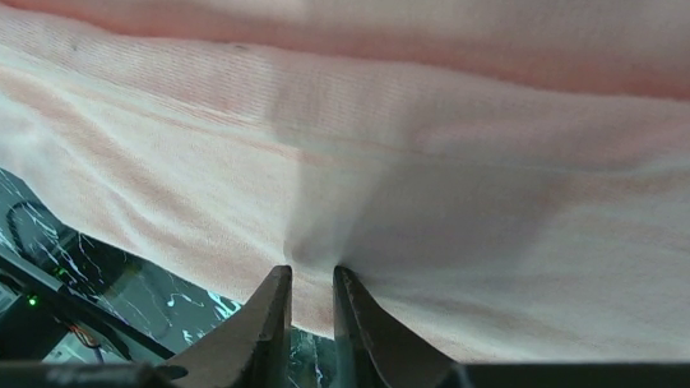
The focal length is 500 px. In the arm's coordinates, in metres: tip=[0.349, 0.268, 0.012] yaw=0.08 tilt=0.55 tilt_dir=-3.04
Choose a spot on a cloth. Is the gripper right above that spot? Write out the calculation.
Cloth: pixel (449, 98)
Spot straight below the gripper: (315, 268)
Gap right in the picture ≈ 0.026 m
Gap up in the picture ≈ 0.069 m
Picture right, in the arm's axes = (cos(yaw), sin(yaw)) = (cos(0.08), sin(0.08)) = (0.997, 0.080)
Picture up, in the arm's axes = (-sin(yaw), cos(yaw)) = (-0.080, 0.997)
Move = gap right × picture right + gap up × picture up = 0.026 × (0.997, 0.080) + 0.069 × (-0.080, 0.997) = (0.020, 0.071) m
Target = tip + move = (0.349, 0.268) + (0.020, 0.071) = (0.369, 0.339) m
Length of the move = √(0.020² + 0.071²) = 0.074 m
Lined up (within 0.02 m)? 0.074 ≥ 0.02, so no
